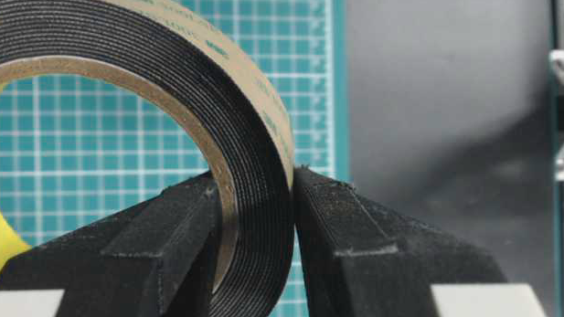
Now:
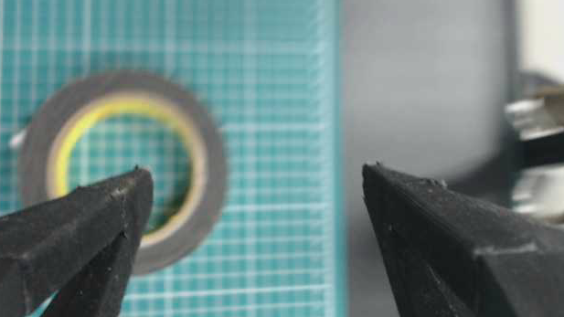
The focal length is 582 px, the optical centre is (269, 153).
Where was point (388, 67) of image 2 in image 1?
[407, 4]
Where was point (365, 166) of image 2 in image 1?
moved
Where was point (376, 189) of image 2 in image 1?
on the gripper
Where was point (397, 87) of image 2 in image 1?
[417, 28]
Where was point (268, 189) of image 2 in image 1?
hidden
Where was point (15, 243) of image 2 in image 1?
on the gripper
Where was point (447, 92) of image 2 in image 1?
[477, 36]
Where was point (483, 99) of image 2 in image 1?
[519, 44]
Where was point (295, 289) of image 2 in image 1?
hidden
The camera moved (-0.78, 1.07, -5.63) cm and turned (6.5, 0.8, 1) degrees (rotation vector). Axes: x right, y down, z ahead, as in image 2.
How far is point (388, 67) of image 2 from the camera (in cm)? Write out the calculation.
In image 1: (407, 4)
Lens distortion: small
Corrected for the turn = (407, 4) rotated by (-6.5, -0.8, -1) degrees = (393, 71)
Disparity in x = 393 - 388 = 5 px, too small to triangulate
Depth by eye ≈ 38.2 cm
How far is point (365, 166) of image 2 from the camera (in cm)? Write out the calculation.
In image 1: it moved, so can't triangulate
Depth by eye ≈ 16.1 cm
